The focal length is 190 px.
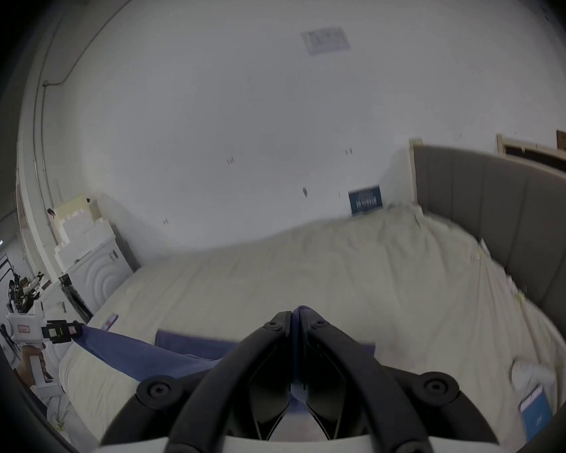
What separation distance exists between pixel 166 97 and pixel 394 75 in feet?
4.179

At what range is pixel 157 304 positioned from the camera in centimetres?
69.3

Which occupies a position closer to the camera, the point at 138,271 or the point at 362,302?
the point at 362,302

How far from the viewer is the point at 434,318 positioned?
0.279m

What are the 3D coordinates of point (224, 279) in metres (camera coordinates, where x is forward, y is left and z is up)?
(0.739, 0.243, -0.217)

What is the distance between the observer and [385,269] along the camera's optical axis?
478 millimetres

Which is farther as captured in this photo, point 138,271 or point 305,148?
point 138,271

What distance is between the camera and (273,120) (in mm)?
849

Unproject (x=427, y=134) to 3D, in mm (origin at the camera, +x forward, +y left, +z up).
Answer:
(732, -754, 498)

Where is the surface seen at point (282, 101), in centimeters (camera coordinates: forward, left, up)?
(80.3, 1.5, 61.3)

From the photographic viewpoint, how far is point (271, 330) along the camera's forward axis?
0.269 feet

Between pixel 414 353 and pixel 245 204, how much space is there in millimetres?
997

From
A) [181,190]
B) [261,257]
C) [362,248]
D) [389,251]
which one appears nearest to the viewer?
[389,251]

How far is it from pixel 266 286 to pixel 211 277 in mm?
324

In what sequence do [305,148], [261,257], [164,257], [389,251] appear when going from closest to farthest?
1. [389,251]
2. [261,257]
3. [305,148]
4. [164,257]

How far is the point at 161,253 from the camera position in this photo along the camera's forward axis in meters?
1.322

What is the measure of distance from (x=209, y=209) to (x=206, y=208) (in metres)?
0.020

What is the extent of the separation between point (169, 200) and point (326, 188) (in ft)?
3.252

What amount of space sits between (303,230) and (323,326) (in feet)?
2.877

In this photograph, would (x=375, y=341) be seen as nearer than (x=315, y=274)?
Yes

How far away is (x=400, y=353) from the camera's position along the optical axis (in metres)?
0.259

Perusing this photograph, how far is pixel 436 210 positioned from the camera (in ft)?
1.977

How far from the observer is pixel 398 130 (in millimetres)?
764
